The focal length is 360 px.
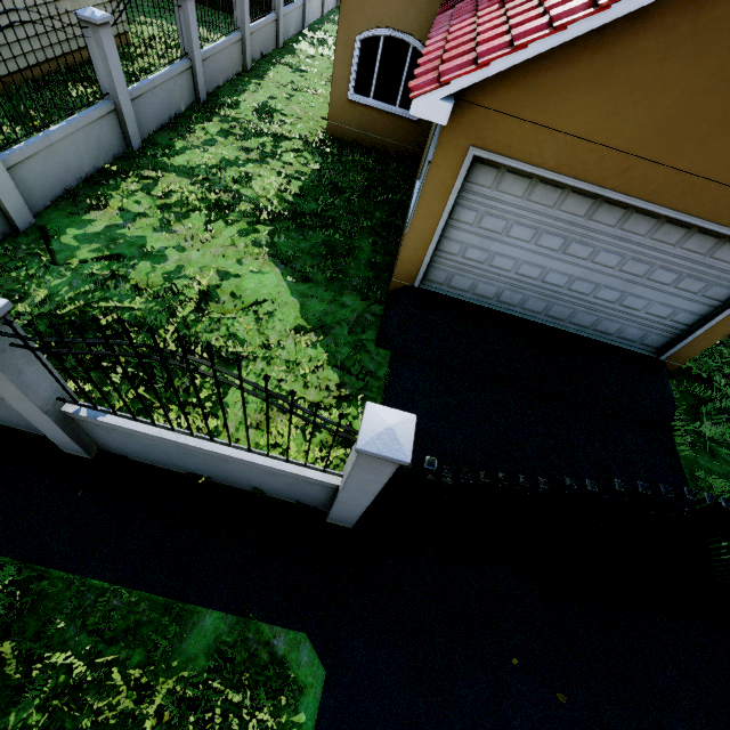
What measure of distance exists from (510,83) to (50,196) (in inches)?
317

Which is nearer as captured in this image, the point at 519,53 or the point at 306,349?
the point at 519,53

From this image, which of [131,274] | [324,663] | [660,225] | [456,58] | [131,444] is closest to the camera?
[324,663]

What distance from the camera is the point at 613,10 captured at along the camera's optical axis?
3604mm

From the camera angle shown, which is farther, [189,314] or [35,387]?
[189,314]

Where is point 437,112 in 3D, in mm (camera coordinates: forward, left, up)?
(4535, -900, 3139)

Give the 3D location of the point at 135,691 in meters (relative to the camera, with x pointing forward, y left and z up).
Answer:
(3.52, 2.22, -3.15)

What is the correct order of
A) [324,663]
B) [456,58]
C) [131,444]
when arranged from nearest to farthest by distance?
[324,663]
[131,444]
[456,58]

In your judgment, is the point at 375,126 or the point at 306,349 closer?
the point at 306,349

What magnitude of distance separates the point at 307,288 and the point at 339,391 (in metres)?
2.32

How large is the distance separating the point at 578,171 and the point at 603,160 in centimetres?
30

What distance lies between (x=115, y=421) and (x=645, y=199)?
7258 mm

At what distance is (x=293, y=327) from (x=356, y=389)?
5.18 ft

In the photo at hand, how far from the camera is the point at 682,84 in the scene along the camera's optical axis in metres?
4.13

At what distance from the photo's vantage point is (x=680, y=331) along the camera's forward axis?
680 cm

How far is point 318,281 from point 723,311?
7.08 meters

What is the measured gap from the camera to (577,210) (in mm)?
5500

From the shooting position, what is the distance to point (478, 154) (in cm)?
505

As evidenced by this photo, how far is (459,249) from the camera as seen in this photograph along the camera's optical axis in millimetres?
6375

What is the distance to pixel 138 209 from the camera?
7293 millimetres

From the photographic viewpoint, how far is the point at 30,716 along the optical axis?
3.30 m

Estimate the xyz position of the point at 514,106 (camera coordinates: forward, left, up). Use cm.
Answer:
(458, -188, 324)

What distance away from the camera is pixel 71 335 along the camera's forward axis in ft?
17.3
